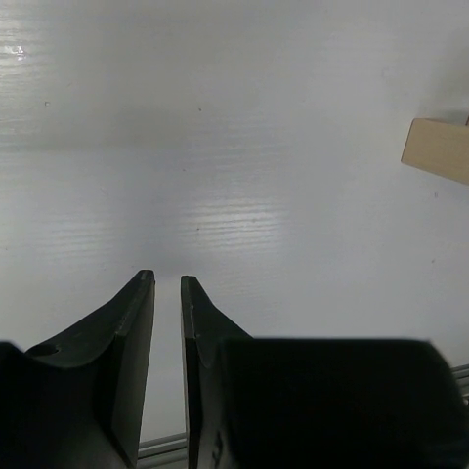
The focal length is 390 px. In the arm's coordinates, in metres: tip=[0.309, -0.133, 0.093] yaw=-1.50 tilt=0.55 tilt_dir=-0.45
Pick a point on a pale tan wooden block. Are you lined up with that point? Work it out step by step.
Pale tan wooden block: at (452, 151)
Going straight down, the gripper lands at: (129, 211)
Offset right in the image ≈ 0.186 m
Offset up in the image ≈ 0.033 m
Image right, in the arm's axes = (cos(yaw), sin(yaw)) = (cos(-1.50), sin(-1.50)) = (0.071, -0.997)
Image up, in the arm's axes = (-sin(yaw), cos(yaw)) = (0.997, 0.071)
Move = offset right × image right + offset up × image up = 0.186 × (0.071, -0.997) + 0.033 × (0.997, 0.071) = (0.046, -0.183) m
Target = tip + move = (0.309, -0.133) + (0.046, -0.183) = (0.355, -0.316) m
Distance to move = √(0.046² + (-0.183)²) = 0.189 m
Lined up (within 0.02 m)? 0.189 ≥ 0.02, so no
